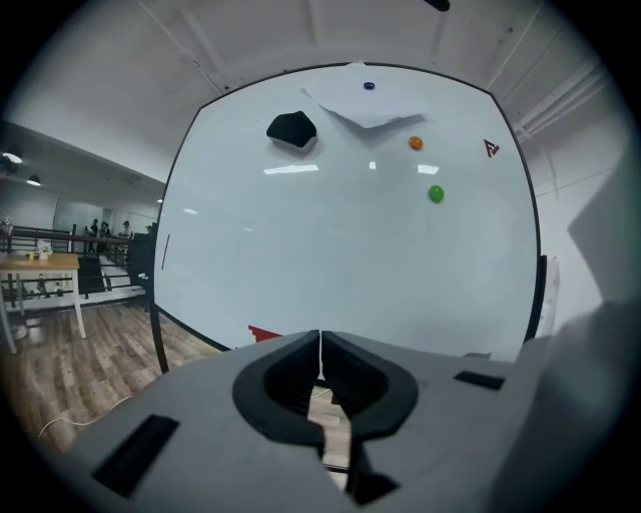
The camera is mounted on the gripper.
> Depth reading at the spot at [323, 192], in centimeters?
about 28.3 centimetres
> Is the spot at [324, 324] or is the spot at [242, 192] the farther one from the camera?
the spot at [242, 192]
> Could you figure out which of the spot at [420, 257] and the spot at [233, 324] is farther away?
the spot at [233, 324]
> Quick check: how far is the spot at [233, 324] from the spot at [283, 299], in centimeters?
about 15.7 centimetres
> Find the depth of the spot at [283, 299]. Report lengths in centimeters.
about 29.2 centimetres
